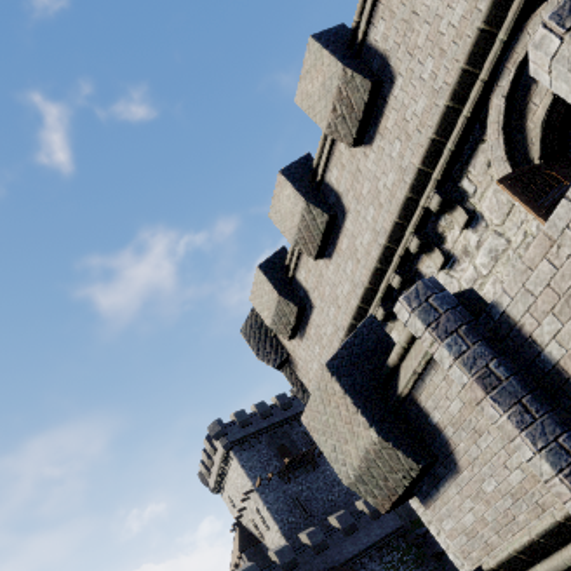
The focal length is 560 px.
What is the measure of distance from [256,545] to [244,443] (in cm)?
1045

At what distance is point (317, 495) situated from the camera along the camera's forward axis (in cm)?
5200

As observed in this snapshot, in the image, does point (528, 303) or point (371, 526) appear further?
point (371, 526)

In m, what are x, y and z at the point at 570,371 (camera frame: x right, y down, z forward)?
(2.79, 0.85, 5.22)

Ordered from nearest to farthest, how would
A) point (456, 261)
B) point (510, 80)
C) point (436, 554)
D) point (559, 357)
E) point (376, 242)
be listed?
point (559, 357), point (510, 80), point (456, 261), point (376, 242), point (436, 554)

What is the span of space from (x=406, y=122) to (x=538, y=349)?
6.13 meters

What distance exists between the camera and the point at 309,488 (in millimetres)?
52375

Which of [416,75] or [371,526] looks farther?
[371,526]

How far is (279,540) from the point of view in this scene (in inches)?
1939

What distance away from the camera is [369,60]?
10.9 m

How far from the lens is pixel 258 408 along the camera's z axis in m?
56.8

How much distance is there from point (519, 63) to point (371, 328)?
4605 mm

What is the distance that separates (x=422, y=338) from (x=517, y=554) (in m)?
2.58

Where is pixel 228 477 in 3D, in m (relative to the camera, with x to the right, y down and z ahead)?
(-5.73, 20.18, 56.29)

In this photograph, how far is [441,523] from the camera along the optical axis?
6652 mm

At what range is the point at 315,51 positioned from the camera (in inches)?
447

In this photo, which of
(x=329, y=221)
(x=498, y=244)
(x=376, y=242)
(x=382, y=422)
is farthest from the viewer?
(x=329, y=221)

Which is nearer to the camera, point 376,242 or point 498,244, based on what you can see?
point 498,244

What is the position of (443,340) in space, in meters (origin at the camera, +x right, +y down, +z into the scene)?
(1.71, 0.61, 5.87)

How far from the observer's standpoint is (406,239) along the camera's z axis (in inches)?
440

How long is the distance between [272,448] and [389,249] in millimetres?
46847

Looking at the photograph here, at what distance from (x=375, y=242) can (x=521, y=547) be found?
24.2ft

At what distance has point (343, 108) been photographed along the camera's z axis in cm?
1119
